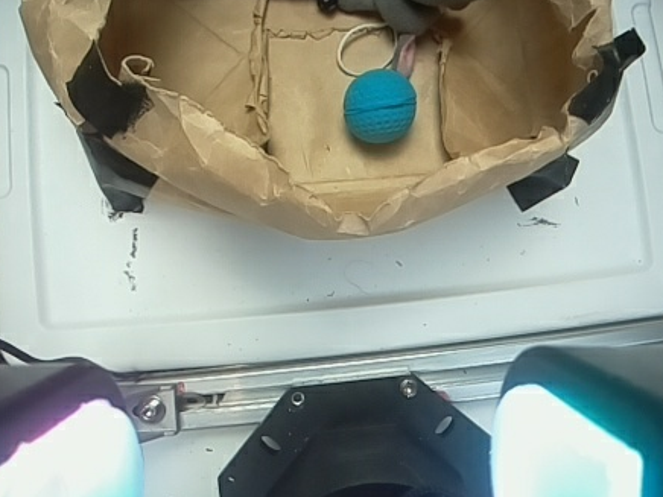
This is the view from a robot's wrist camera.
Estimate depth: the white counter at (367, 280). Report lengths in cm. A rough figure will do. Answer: Roughly 30 centimeters.
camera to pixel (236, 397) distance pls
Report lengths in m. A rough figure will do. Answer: 0.29 meters.
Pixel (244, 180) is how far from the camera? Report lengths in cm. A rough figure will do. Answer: Looks like 18 centimeters.
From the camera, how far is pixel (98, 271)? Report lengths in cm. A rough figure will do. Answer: Its depth is about 29 centimeters.
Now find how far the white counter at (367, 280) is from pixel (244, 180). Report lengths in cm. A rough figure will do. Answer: Around 13 centimeters.
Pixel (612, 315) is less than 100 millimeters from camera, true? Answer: nope
